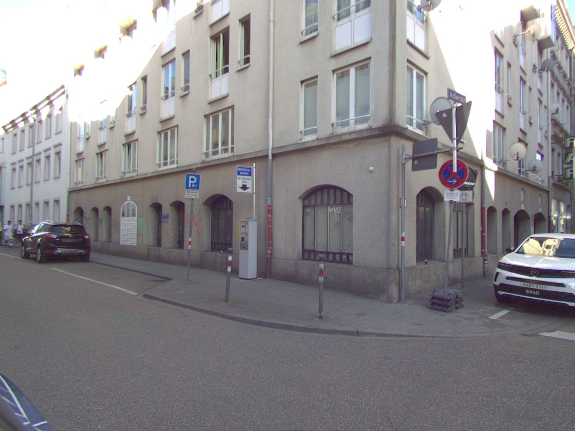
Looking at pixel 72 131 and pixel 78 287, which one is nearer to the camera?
pixel 78 287

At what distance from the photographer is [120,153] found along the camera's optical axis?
17.3 m

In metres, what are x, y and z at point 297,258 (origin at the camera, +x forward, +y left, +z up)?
(9.33, -0.27, -1.09)

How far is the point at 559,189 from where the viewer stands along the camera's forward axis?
20413mm

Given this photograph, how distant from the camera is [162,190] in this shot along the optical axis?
47.0ft

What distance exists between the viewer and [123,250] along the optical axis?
16650 millimetres

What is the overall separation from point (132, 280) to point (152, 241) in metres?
4.84

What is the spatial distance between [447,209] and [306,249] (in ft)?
12.7

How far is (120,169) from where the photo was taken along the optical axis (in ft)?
56.3

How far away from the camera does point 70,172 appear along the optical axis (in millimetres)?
22319

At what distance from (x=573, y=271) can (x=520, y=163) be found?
10303 mm

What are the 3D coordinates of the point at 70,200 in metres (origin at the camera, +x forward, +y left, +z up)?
(22.25, 13.27, 0.88)

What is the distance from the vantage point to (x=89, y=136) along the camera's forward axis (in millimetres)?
20669

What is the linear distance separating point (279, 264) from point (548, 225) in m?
16.5

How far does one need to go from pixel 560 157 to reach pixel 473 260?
15.8m

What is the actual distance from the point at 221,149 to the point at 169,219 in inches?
157

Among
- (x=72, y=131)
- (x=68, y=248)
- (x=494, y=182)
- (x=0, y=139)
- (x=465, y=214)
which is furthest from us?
(x=0, y=139)

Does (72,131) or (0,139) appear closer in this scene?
(72,131)

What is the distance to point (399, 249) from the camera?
7541mm

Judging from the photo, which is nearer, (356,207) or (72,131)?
(356,207)

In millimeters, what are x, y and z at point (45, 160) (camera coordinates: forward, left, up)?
(25788, 17119, 3834)

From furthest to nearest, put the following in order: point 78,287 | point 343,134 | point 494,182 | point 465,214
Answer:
1. point 494,182
2. point 465,214
3. point 78,287
4. point 343,134

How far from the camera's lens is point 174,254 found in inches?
533
